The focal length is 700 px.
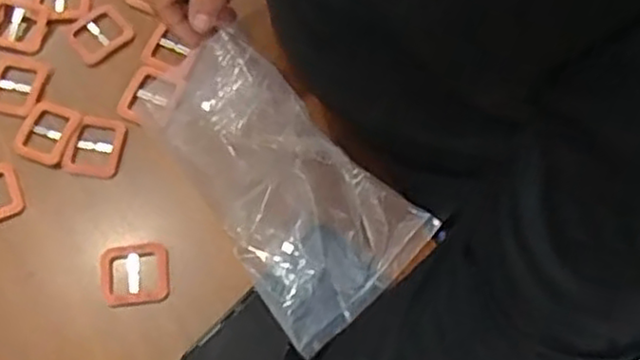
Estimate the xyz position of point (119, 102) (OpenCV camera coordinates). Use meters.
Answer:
(-0.171, -0.066, 0.595)

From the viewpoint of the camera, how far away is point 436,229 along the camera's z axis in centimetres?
55.1

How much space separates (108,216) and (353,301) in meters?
0.208

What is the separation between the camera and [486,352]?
0.327 meters

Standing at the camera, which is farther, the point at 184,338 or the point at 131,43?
the point at 131,43

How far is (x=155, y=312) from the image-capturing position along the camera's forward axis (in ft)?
1.768

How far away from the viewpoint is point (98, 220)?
1.837ft

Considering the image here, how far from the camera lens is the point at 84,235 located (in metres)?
0.557

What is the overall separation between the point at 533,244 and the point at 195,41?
12.49 inches

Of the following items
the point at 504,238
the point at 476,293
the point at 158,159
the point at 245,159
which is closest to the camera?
the point at 504,238

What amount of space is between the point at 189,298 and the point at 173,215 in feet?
0.225

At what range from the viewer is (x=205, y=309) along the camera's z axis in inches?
21.19

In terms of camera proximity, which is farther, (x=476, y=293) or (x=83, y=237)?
(x=83, y=237)

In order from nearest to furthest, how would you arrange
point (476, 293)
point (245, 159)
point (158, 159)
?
1. point (476, 293)
2. point (245, 159)
3. point (158, 159)

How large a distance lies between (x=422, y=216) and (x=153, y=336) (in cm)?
22.9

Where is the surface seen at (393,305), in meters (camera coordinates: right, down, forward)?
(0.041, 0.069, 0.382)

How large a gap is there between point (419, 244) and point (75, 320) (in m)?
0.272

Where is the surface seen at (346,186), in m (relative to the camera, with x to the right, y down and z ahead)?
(0.021, 0.005, 0.549)

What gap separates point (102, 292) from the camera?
1.779 ft

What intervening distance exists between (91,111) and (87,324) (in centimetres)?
17.9

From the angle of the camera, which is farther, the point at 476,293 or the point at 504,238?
the point at 476,293

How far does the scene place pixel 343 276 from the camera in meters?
0.524

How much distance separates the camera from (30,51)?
61.8 centimetres
